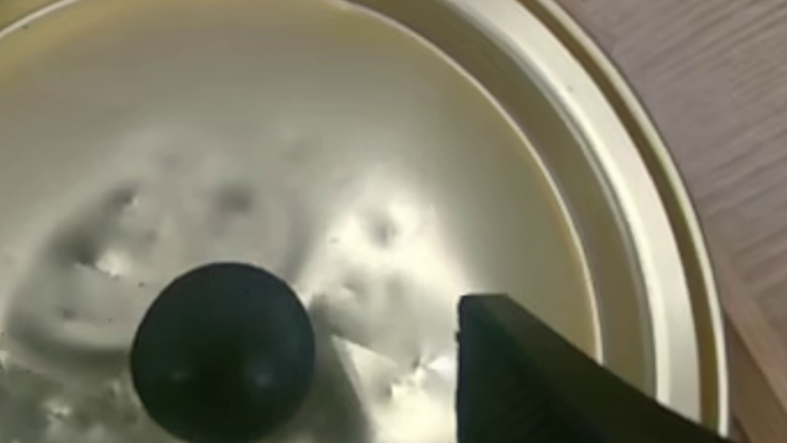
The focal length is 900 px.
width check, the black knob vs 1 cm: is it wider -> Yep
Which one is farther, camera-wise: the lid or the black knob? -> The lid
